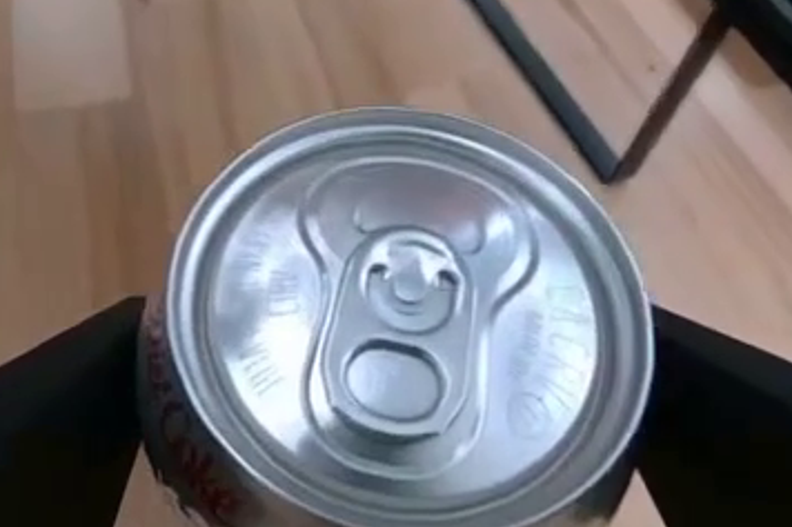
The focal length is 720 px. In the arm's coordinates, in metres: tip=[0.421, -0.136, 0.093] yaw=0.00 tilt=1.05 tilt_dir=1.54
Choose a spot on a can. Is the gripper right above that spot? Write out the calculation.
Can: pixel (399, 330)
Where the gripper would land: (387, 318)
Offset right in the picture: about -0.002 m
Offset up in the picture: about -0.014 m
Picture right, in the arm's axes = (cos(yaw), sin(yaw)) = (cos(0.00), sin(0.00)) = (1.000, 0.000)
Picture up, in the arm's axes = (-sin(yaw), cos(yaw)) = (0.000, 1.000)
Move = offset right * picture right + offset up * picture up = -0.002 * (1.000, 0.000) + (-0.014) * (0.000, 1.000) = (-0.002, -0.014) m
Goal = tip + move = (0.421, -0.136) + (-0.002, -0.014) = (0.419, -0.150) m
Length of the move = sqrt((-0.002)^2 + (-0.014)^2) = 0.014 m
Lined up (within 0.02 m)? 0.014 < 0.02, so yes
